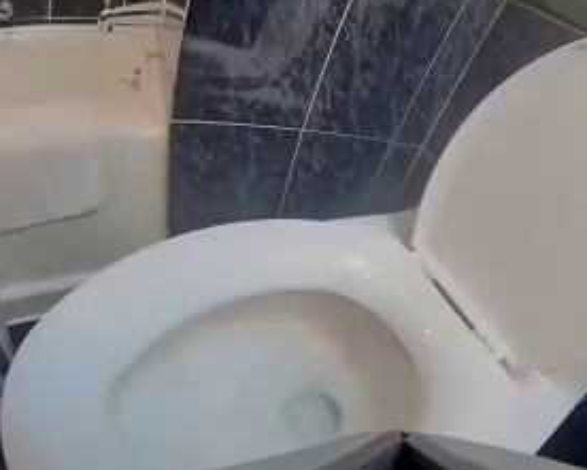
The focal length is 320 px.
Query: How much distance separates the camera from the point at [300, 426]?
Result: Roughly 17.2 in.
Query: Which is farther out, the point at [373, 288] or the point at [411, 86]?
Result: I'd go with the point at [411, 86].
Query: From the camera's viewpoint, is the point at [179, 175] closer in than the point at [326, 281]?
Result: no
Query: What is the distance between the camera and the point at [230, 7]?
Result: Approximately 17.0 in.
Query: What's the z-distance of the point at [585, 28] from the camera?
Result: It's 14.9 in away.
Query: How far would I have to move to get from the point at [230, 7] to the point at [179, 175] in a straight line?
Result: roughly 11.2 in
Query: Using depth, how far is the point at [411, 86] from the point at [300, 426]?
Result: 26.5 in or so.
